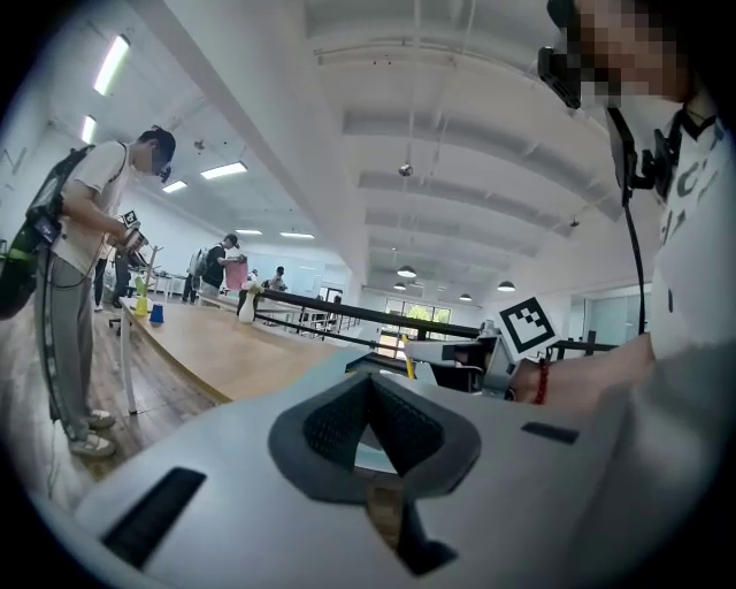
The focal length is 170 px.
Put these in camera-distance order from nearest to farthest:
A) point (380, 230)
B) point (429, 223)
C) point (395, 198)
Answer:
point (395, 198)
point (429, 223)
point (380, 230)

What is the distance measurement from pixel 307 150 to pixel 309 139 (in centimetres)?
13.0

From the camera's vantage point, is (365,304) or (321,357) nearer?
(321,357)

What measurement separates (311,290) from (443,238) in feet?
14.666

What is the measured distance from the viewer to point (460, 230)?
176.45 inches

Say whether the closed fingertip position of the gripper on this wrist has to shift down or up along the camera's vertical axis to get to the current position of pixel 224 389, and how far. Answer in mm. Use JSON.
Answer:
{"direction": "down", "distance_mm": 184}

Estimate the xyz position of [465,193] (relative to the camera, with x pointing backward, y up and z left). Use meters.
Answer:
(-3.172, 2.110, -2.097)

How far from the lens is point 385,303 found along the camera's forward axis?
609.0 cm

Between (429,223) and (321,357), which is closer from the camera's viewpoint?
(321,357)

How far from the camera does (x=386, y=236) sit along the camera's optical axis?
17.825 ft

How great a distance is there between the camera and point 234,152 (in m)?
2.285

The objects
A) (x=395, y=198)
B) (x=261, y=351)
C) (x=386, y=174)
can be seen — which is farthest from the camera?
(x=395, y=198)

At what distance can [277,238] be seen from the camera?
5.417 meters

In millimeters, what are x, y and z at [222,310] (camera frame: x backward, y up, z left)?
(-1223, -157, 1233)

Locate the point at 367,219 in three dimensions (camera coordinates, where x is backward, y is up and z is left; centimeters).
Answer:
(-483.6, 211.2, 0.9)

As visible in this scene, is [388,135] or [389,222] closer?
[388,135]

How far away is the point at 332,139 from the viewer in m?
1.938

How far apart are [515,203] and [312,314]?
5058mm

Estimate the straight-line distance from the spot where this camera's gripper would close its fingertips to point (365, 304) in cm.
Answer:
601.9

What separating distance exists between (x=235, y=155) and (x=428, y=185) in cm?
396.4

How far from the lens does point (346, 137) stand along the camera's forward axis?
89.28 inches

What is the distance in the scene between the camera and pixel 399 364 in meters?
0.630

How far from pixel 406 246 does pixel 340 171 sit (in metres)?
3.653

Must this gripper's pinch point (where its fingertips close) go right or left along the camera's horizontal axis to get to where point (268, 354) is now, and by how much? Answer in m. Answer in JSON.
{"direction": "left", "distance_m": 0.413}

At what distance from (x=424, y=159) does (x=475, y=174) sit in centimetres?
101.1

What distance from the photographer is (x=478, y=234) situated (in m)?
4.421

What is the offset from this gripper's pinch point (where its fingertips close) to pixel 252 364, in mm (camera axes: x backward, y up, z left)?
(-396, -195, 402)
